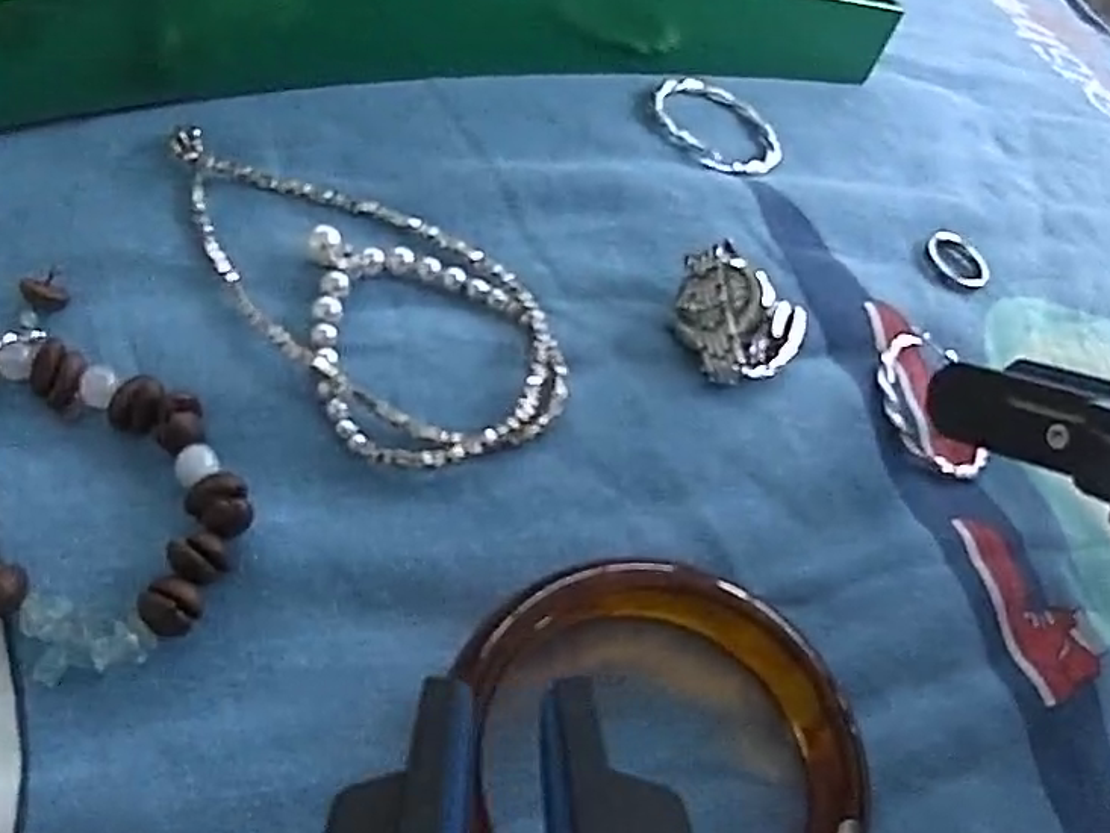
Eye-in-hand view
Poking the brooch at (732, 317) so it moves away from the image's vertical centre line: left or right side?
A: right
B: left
B
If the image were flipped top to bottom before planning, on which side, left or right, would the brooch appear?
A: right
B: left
A
